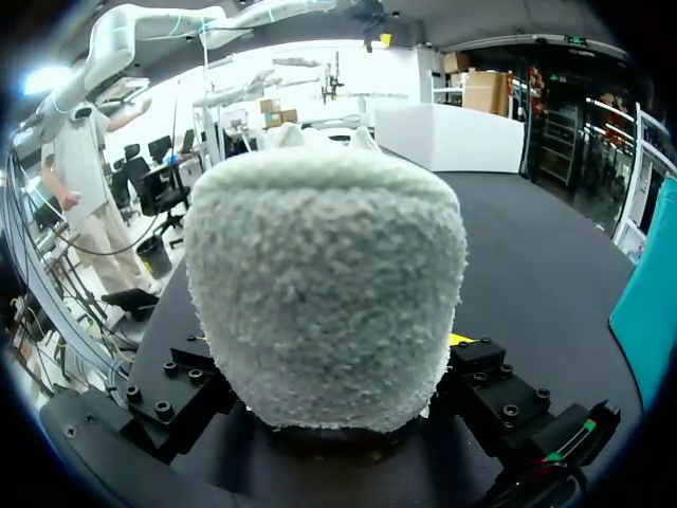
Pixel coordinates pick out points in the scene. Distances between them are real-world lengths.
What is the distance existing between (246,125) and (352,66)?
2389 millimetres

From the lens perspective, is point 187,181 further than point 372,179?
Yes

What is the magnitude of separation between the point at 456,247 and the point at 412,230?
1.4cm

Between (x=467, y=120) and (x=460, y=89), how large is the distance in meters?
4.159

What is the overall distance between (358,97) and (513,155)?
389.9 centimetres

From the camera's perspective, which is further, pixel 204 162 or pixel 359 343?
pixel 204 162

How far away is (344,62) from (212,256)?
4808 mm

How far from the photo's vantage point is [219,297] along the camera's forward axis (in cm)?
4.4

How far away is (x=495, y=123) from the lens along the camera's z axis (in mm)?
350

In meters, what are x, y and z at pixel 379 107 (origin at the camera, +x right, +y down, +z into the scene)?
(0.121, -0.442, 0.589)

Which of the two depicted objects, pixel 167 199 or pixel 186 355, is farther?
pixel 167 199

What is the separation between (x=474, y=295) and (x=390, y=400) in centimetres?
13.1

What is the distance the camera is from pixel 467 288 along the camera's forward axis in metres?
0.154

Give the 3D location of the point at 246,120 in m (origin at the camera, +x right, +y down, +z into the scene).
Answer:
(-1.828, -2.541, 3.590)

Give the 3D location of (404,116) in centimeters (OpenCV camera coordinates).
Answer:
(15.3, -31.7, 45.2)

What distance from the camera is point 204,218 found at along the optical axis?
4.1 centimetres

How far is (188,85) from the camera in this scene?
2338 mm

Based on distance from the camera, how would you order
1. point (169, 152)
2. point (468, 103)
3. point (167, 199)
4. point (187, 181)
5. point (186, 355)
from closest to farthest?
point (186, 355)
point (169, 152)
point (167, 199)
point (187, 181)
point (468, 103)

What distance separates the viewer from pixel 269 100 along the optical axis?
10.772 feet

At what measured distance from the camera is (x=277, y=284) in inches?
1.60

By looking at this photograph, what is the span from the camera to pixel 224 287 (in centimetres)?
4.3

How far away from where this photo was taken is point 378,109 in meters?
0.604

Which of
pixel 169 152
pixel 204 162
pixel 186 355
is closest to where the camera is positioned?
pixel 186 355
